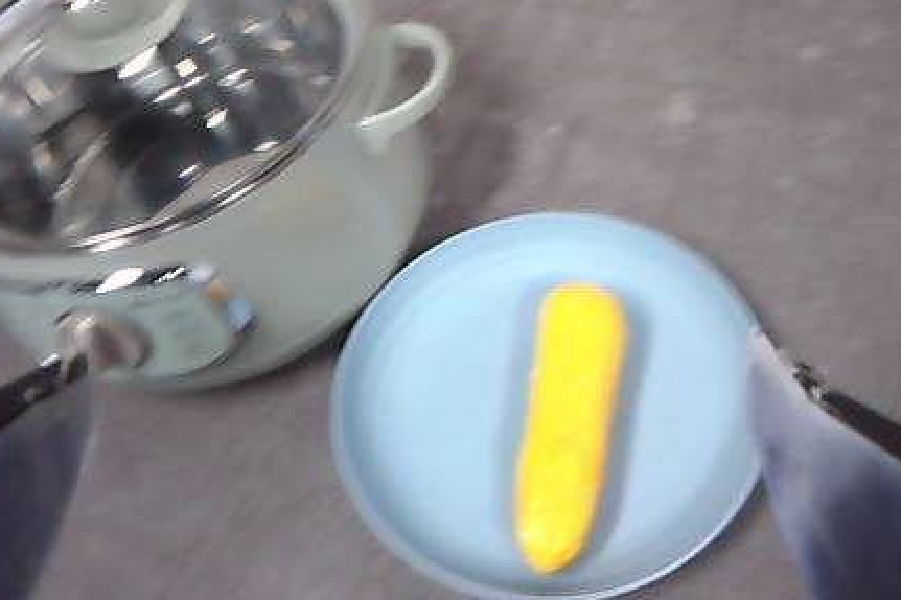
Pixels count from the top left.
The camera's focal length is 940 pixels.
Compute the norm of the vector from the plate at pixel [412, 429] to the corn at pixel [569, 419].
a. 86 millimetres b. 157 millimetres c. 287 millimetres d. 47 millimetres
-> a
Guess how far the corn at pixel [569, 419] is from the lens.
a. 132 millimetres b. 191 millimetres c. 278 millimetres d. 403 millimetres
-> d
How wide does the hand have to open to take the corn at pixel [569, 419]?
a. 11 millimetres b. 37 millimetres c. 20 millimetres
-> b
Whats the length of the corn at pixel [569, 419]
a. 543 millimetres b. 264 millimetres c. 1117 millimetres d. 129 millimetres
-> d
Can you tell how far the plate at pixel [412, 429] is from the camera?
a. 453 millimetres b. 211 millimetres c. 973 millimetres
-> a
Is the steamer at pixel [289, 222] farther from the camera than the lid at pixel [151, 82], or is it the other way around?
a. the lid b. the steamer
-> a
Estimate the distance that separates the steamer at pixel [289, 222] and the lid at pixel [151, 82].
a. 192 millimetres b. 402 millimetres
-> a
